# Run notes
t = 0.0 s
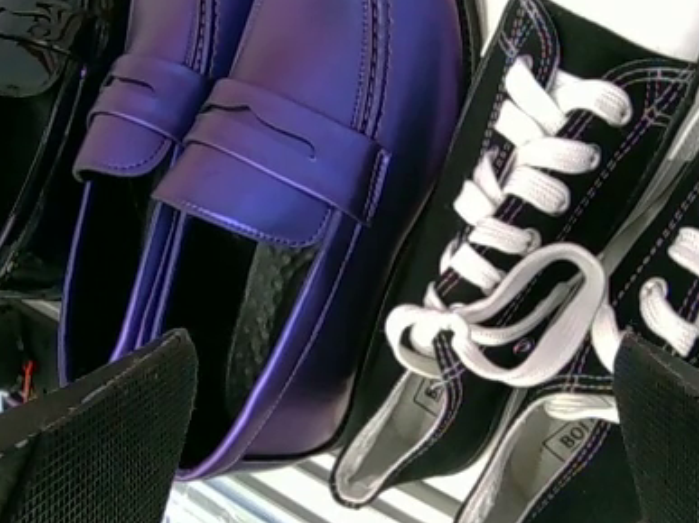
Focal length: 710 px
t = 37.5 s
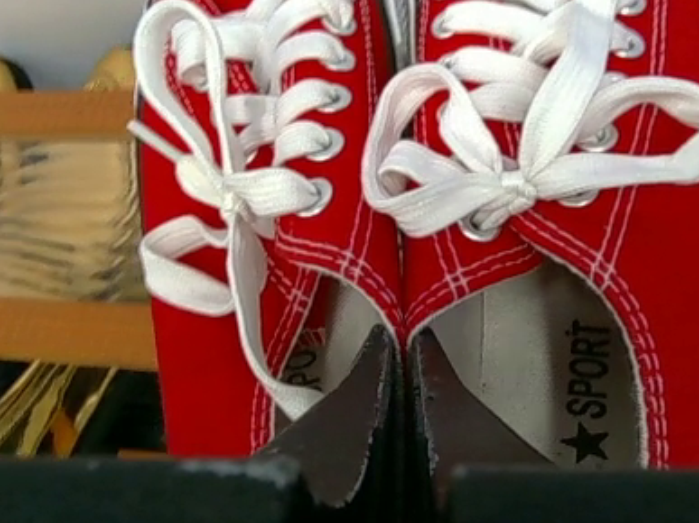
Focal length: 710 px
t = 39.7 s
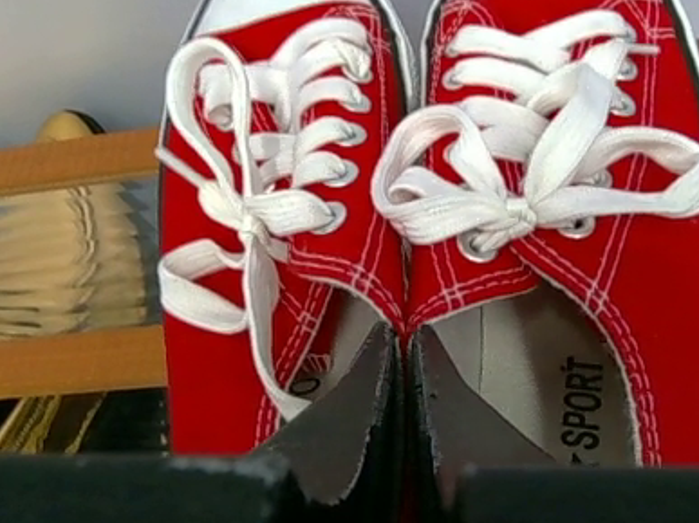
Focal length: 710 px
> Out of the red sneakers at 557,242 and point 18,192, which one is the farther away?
point 18,192
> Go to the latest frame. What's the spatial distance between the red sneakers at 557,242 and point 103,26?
approx. 32.3 centimetres
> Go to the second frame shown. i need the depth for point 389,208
approx. 14.7 centimetres
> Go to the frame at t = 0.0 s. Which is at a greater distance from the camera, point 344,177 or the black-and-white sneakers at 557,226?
point 344,177
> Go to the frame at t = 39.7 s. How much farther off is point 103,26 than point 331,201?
approx. 22.4 centimetres
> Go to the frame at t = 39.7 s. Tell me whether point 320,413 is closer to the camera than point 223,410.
yes
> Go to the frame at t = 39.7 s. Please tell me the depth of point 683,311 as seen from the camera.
approx. 14.5 centimetres
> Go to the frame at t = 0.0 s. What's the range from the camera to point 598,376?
approx. 20.6 centimetres
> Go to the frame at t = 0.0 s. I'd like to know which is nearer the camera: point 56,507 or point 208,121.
point 56,507
